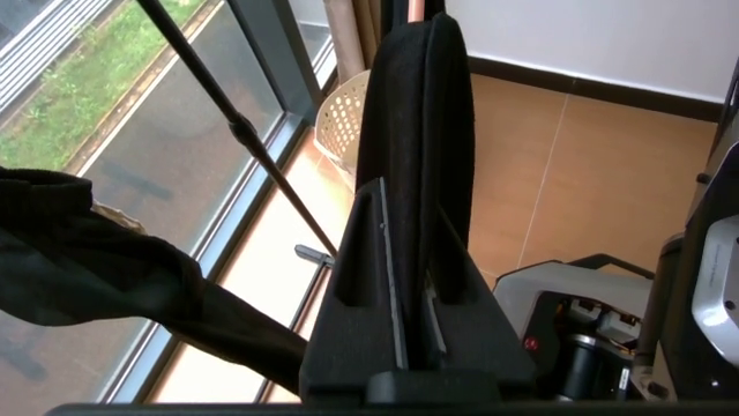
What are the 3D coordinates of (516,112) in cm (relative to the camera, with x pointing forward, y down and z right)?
(153.8, -39.6, 62.0)

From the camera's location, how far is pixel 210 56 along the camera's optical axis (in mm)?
1216

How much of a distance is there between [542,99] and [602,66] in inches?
9.35

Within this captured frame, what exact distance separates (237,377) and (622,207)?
1.440 meters

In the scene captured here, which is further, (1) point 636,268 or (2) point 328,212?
(2) point 328,212

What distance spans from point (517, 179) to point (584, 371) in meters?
0.709

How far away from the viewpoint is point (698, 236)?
36.3 centimetres

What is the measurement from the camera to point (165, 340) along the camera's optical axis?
1.314 meters

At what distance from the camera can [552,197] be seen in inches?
52.49

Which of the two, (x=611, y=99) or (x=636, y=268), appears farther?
(x=611, y=99)

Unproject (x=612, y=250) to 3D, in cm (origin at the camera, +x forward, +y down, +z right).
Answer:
(120.3, 13.4, 79.8)

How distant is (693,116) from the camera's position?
1390 millimetres

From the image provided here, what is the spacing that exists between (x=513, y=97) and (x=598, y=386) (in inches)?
44.80

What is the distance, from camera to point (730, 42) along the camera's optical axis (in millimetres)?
1185

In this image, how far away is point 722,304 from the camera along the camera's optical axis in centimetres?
31.5

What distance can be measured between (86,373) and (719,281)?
1.527m

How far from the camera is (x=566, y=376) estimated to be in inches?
34.53

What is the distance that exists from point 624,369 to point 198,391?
50.24 inches

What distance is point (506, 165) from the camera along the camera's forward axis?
1432 millimetres

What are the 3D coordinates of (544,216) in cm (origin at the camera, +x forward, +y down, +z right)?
(130.5, 2.8, 62.3)
